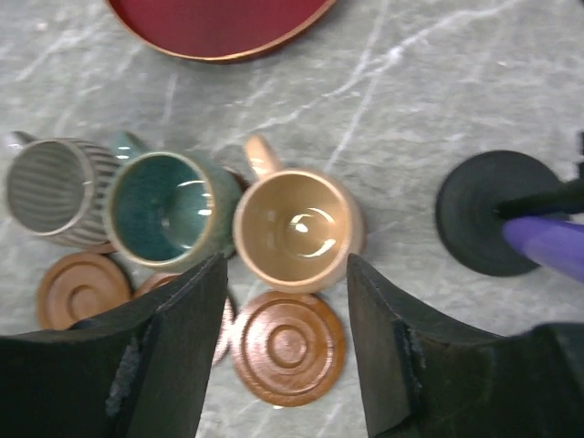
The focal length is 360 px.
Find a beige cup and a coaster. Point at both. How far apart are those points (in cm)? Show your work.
Beige cup: pixel (298, 227), depth ≈ 34.9 cm
Coaster: pixel (286, 337), depth ≈ 34.2 cm
Difference across the image ≈ 10.5 cm
Depth difference = 34.9 − 34.2 = 0.7 cm
Straight-line distance = √(difference across the image² + depth difference²) = √(10.5² + 0.7²) = 10.5 cm
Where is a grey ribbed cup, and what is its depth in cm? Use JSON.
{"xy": [59, 178], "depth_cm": 35.1}
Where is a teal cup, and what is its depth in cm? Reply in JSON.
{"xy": [171, 201], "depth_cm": 35.4}
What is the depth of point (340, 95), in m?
0.362
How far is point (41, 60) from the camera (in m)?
0.416
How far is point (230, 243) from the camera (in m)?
0.306
